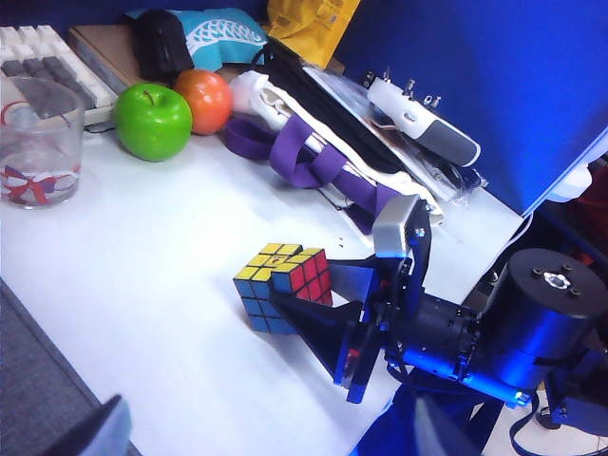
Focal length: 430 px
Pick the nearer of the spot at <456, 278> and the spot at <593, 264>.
spot at <456, 278>
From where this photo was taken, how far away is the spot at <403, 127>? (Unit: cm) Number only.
59.8
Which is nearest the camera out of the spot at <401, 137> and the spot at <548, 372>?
spot at <548, 372>
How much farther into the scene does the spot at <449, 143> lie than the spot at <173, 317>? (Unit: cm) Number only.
24.5
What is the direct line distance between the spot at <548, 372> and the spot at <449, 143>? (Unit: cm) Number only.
39.6
